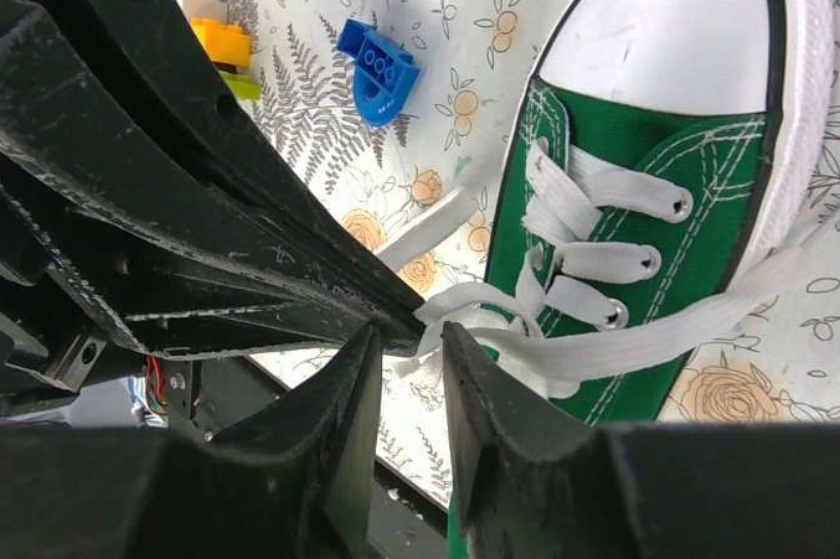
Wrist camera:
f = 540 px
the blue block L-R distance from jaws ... left by 0.5 inches
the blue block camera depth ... 9.6 inches
